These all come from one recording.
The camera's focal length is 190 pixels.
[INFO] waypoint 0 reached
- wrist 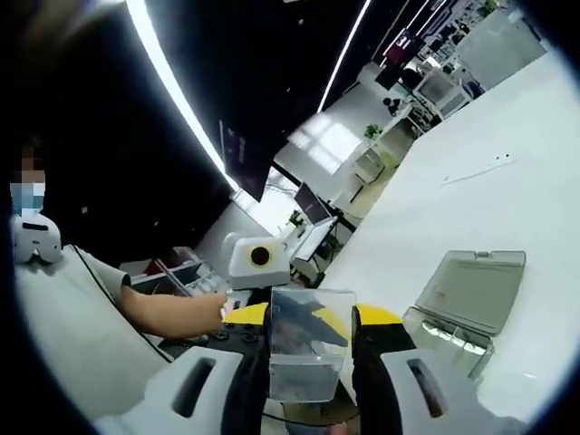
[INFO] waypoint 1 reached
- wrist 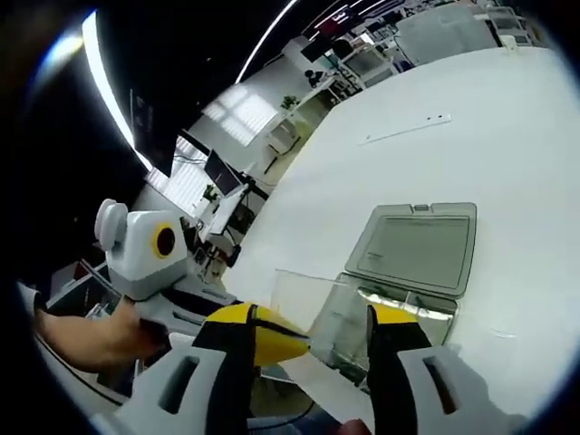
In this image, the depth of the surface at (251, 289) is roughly 0.50m.
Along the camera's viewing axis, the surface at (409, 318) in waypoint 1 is 0.08m out.
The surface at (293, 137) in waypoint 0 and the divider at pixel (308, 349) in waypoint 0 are 5.30m apart.
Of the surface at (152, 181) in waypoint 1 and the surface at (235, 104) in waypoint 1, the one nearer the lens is the surface at (152, 181) in waypoint 1.
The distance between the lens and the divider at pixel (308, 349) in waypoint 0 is 0.09m.
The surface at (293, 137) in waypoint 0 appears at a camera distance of 4.86m.
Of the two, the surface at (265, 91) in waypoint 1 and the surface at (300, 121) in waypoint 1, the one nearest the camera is the surface at (300, 121) in waypoint 1.
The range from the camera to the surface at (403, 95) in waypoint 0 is 3.25m.
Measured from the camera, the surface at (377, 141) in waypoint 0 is 3.55m away.
